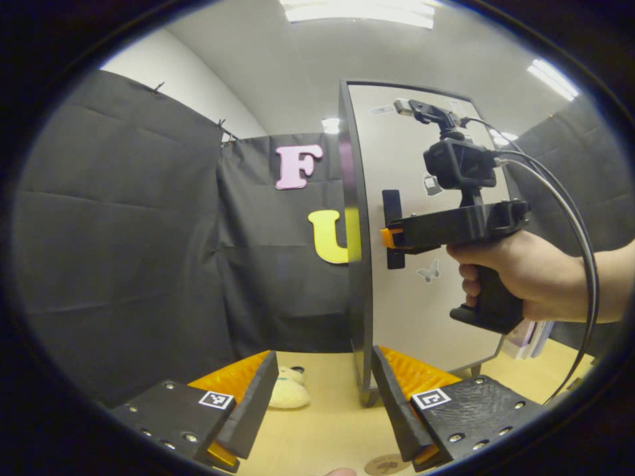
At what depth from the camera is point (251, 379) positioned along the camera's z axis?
9.7 cm

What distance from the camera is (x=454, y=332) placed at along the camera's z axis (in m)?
0.362

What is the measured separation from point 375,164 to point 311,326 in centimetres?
96.3

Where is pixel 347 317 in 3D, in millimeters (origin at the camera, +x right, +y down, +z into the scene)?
(157, 472, 1026)

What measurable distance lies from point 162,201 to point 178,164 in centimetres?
24.9

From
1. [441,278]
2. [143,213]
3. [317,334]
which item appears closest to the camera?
[441,278]

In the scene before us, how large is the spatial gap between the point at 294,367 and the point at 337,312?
1.301 feet

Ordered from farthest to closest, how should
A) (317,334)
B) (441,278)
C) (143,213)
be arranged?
(317,334)
(143,213)
(441,278)

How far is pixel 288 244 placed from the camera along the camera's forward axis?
3.623ft

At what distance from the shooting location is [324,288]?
1045 mm

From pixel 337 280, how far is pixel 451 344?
0.721 metres

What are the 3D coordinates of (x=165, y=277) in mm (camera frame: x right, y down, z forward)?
(-648, 189, 714)

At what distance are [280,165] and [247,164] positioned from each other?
0.214m

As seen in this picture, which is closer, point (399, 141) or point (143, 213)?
point (399, 141)

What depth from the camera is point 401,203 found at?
1.248 feet

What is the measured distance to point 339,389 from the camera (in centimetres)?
58.0

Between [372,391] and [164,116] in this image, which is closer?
[372,391]

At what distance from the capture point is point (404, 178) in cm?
38.2

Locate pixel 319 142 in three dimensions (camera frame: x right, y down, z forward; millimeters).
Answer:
(15, -745, 1317)

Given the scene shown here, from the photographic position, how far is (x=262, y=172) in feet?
4.032

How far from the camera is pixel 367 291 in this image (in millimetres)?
381

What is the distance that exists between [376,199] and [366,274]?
0.163 meters

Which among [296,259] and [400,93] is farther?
[296,259]
